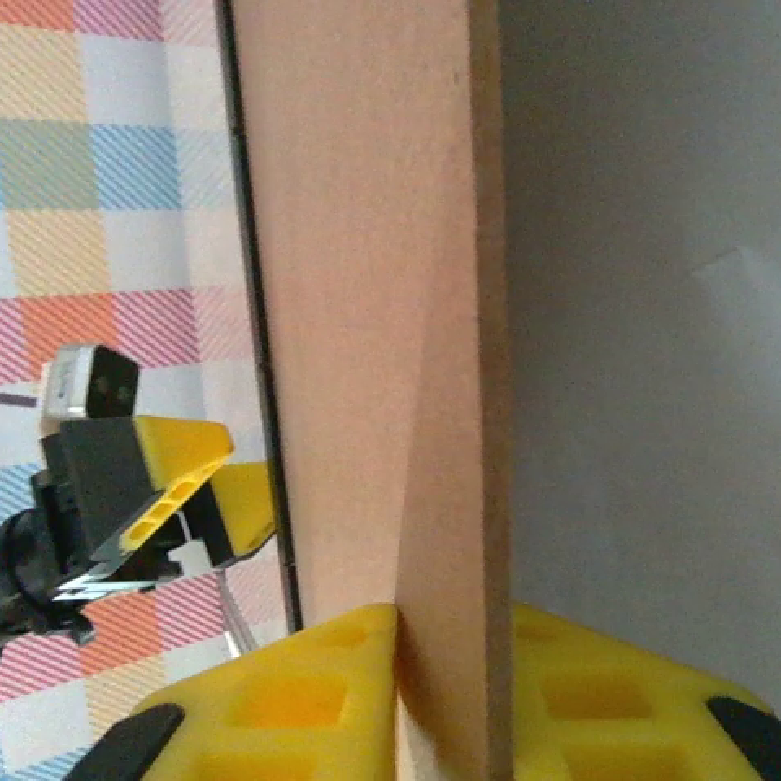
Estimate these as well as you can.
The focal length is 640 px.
Please check if the fingers are aligned to the brown backing board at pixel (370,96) within 1 in. no
If the end effector travels 2 in straight along where it's pointed, does it stop short of the brown backing board? no
